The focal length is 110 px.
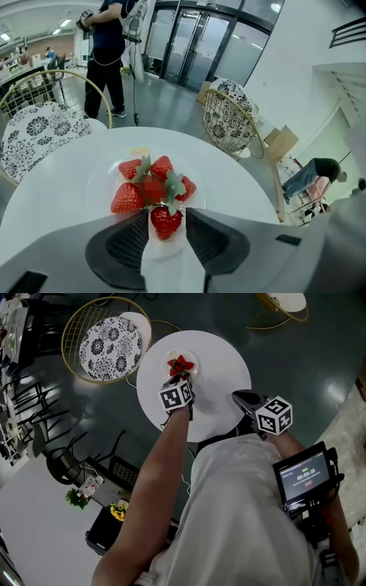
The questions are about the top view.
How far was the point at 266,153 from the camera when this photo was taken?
2.38m

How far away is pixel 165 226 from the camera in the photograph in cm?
8.2

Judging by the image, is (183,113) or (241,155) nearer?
(241,155)

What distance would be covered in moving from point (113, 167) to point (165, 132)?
130mm

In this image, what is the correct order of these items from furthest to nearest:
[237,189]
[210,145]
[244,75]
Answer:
[244,75] > [210,145] > [237,189]

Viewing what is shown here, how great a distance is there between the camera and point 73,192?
0.08 metres

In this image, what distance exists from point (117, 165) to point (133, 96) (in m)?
2.31

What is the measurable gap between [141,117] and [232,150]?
146.2 centimetres

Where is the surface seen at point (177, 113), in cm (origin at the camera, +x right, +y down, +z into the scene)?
(-9.3, -64.6, 202.5)

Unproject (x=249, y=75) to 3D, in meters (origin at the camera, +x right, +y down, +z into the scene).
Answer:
(1.782, -1.870, 2.389)

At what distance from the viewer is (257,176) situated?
1643mm

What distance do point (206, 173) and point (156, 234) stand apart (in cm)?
12.9

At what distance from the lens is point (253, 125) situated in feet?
1.37

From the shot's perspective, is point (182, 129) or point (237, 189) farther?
point (182, 129)

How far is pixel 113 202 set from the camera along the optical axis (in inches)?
3.30

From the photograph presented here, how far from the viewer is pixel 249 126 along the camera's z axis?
1.457 ft

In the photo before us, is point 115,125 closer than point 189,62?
Yes

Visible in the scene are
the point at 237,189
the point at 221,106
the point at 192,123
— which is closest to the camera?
the point at 237,189

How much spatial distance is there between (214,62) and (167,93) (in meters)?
1.58

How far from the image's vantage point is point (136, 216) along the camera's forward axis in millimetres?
63

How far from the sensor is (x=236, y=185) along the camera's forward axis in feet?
0.64

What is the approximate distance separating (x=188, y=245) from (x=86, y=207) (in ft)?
0.42

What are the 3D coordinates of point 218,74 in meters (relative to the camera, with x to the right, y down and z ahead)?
(1.033, -2.025, 2.711)
